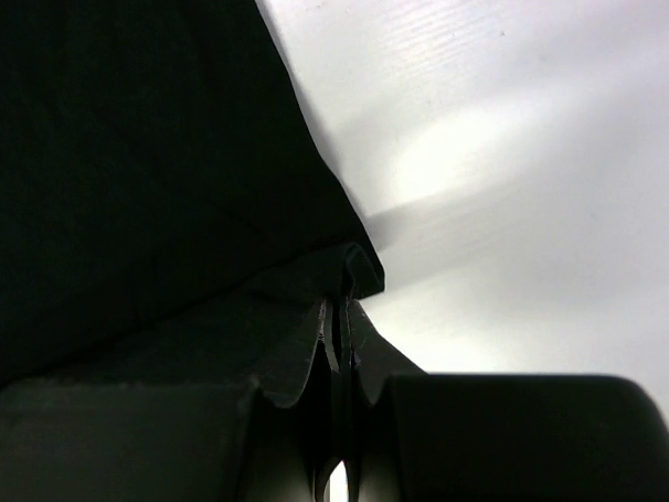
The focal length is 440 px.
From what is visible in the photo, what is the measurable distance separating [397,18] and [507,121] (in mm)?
67

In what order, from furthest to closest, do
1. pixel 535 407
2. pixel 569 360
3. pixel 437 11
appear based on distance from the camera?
pixel 569 360 > pixel 437 11 > pixel 535 407

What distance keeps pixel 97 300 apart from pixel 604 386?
0.250 m

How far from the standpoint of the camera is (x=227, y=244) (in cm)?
22.2

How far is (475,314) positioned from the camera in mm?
238

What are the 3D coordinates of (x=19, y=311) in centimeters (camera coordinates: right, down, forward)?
(-17.5, 3.4, 24.0)

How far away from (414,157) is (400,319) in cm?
9.0

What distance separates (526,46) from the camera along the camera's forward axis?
0.606ft

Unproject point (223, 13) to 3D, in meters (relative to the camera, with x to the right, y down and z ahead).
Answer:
(-0.047, -0.102, 0.184)

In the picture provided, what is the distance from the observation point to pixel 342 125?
20.1cm

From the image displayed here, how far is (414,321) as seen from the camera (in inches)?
9.52

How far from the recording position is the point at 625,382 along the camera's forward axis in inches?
1.31

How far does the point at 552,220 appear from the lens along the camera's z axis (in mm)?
215

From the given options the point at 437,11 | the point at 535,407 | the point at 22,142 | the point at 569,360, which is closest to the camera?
the point at 535,407

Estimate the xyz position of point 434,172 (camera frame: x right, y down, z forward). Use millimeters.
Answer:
(48, -38, 208)

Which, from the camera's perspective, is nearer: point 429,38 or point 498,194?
point 429,38

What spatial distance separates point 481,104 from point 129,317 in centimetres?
20.5

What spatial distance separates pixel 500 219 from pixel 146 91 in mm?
180

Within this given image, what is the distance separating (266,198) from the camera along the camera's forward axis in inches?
8.47

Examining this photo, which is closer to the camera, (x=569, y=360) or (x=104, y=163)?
(x=104, y=163)

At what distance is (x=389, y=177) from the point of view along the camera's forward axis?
8.27 inches

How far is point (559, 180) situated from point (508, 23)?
0.075 metres

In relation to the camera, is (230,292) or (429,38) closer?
(429,38)
